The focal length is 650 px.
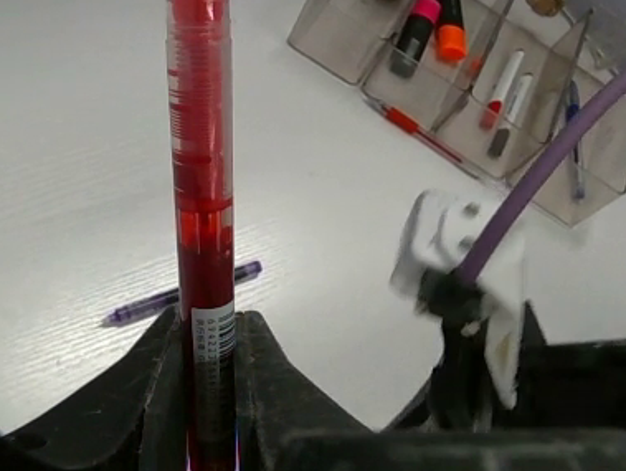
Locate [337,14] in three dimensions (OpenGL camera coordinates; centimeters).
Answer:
(1.9, 18.4, -54.7)

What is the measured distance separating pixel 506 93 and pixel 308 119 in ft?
0.72

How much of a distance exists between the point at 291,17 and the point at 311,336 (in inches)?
12.37

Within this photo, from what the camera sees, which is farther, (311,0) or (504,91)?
(504,91)

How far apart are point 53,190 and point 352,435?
0.44 metres

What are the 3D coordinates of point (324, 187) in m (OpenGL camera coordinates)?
(0.008, 0.038, -0.526)

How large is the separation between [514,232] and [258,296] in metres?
0.24

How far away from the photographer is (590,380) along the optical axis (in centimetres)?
26.5

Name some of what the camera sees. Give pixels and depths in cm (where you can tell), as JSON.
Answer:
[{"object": "dark purple pen", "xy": [144, 309]}, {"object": "clear organiser tray", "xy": [326, 19]}, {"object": "thin red pen", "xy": [203, 142], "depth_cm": 9.8}]

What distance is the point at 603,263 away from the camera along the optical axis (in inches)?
24.04

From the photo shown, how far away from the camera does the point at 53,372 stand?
0.37 meters

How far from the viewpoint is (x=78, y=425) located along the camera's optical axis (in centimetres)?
7.7

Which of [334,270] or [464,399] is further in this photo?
[334,270]

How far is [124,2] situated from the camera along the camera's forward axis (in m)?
0.54

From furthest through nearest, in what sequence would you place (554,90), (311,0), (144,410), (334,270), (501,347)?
(554,90) > (311,0) > (334,270) > (501,347) > (144,410)

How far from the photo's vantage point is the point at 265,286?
461mm

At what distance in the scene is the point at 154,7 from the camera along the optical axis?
548 millimetres

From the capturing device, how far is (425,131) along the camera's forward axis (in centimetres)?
59.5
